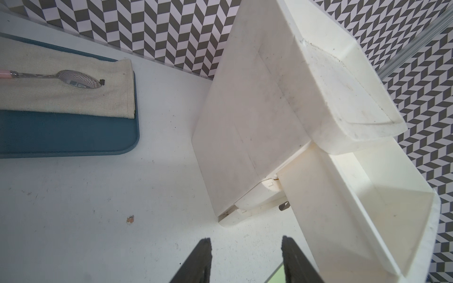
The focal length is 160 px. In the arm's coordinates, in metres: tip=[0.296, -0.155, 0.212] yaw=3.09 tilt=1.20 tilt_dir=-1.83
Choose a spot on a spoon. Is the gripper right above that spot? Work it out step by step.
Spoon: at (79, 80)
Going straight down, the gripper lands at: (176, 266)
Error right in the picture ≈ -0.235 m
Error up in the picture ≈ 0.250 m
Picture right, in the arm's axes = (cos(yaw), sin(yaw)) = (cos(3.09), sin(3.09)) = (-0.999, 0.052)
Picture up, in the arm's axes = (-sin(yaw), cos(yaw)) = (-0.052, -0.999)
Move = error right × picture right + error up × picture up = -0.235 × (-0.999, 0.052) + 0.250 × (-0.052, -0.999) = (0.222, -0.262) m
Target = tip + move = (0.296, -0.155) + (0.222, -0.262) = (0.518, -0.417) m
Distance to move = √(0.222² + (-0.262)²) = 0.343 m
Lined up (within 0.02 m)? 0.343 ≥ 0.02, so no
